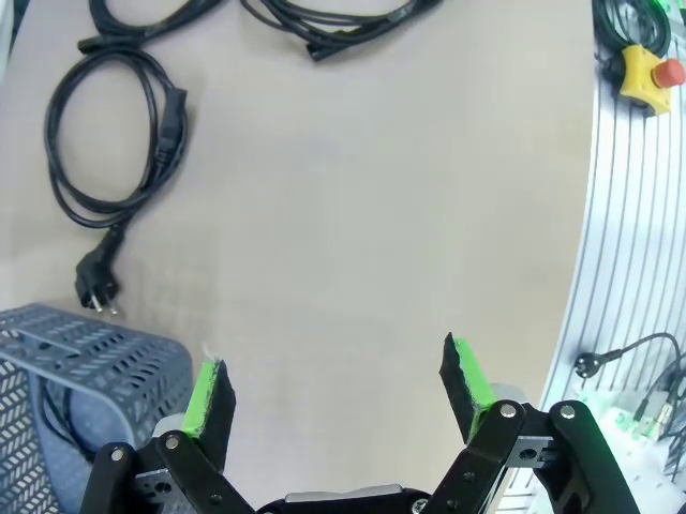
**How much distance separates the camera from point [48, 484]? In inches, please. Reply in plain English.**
From the lens, point [48, 484] is about 12.4 inches away.

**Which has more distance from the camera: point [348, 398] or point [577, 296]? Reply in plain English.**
Between point [577, 296] and point [348, 398], the one lying at greater depth is point [577, 296].

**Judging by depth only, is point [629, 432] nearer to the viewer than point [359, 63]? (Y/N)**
N

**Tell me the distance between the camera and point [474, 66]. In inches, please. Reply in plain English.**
The scene depth at point [474, 66] is 10.8 inches.

